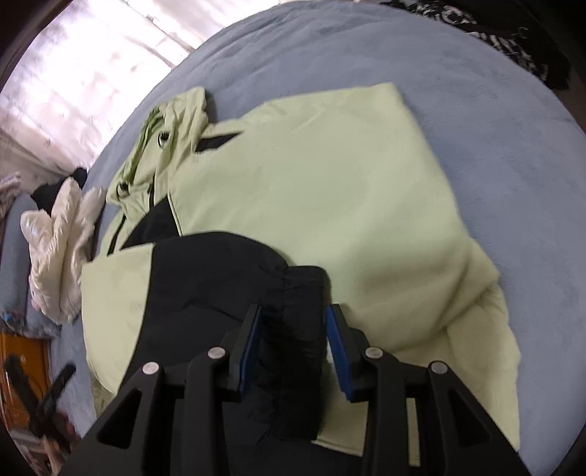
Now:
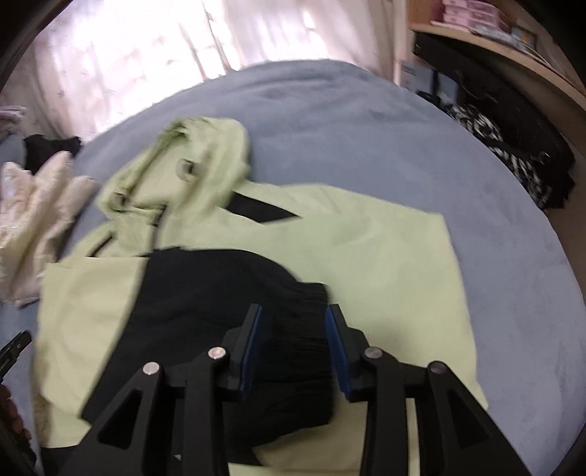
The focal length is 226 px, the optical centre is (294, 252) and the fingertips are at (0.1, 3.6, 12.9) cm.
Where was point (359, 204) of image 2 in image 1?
[304, 103]
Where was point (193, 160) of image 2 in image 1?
[165, 130]
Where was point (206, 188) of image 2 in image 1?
[179, 145]
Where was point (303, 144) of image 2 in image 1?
[257, 79]
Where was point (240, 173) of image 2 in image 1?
[202, 122]
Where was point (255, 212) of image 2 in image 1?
[216, 143]
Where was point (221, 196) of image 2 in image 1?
[190, 144]
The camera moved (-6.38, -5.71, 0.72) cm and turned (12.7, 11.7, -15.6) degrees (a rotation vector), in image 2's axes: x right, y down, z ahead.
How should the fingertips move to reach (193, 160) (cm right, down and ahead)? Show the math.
Match in image 1: (165, 130)
Lens distortion: too large to triangulate
Depth by eye ≈ 25.3 cm
Right of the camera ≈ -13.1 cm
Down from the camera ≈ -12.0 cm
Offset = (right, down, depth) − fingertips = (-13.1, -12.0, 25.3) − (0.1, 3.6, 12.9) = (-13.2, -15.6, 12.4) cm
Is that point where the fingertips would close? no
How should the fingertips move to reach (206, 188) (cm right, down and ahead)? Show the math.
Match in image 1: (179, 145)
Lens distortion: too large to triangulate
Depth by eye ≈ 23.5 cm
Right of the camera ≈ -9.9 cm
Down from the camera ≈ -7.3 cm
Offset = (right, down, depth) − fingertips = (-9.9, -7.3, 23.5) − (0.1, 3.6, 12.9) = (-10.0, -10.9, 10.6) cm
Is that point where the fingertips would close? no
